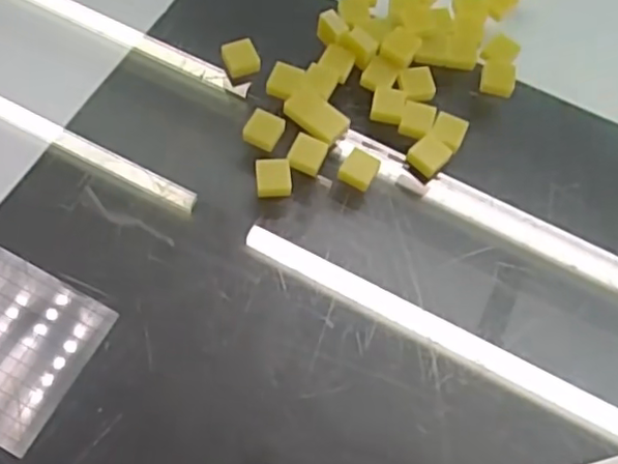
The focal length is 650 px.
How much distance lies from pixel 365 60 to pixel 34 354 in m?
2.406

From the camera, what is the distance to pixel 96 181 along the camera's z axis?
0.931 metres

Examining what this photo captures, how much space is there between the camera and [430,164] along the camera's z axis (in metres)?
0.208

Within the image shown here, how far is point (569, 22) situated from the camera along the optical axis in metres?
1.096

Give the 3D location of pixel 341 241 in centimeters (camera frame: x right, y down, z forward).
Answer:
(5.3, 1.6, 108.3)

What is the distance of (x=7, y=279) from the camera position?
7.707 ft

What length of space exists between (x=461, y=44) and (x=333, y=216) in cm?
84.4

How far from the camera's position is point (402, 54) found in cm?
22.3

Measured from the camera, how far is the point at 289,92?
215 millimetres

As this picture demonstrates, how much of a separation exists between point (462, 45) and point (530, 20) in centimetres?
100.2

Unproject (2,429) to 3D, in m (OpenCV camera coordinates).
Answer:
(-1.074, 0.692, 2.242)

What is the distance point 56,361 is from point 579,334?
6.149 ft

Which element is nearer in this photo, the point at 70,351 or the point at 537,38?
the point at 537,38

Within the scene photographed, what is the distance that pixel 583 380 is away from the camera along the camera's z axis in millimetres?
1064

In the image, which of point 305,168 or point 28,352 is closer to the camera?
point 305,168

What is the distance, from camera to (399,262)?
108.2cm

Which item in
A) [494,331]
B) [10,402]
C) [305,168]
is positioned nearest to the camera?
[305,168]

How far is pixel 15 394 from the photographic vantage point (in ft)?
7.529

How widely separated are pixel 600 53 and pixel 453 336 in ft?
1.832

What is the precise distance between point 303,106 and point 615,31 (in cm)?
102.4

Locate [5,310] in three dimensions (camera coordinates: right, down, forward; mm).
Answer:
(-1113, 287, 2347)

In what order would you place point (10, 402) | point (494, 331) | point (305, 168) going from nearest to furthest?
point (305, 168) < point (494, 331) < point (10, 402)

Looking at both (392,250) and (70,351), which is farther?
(70,351)
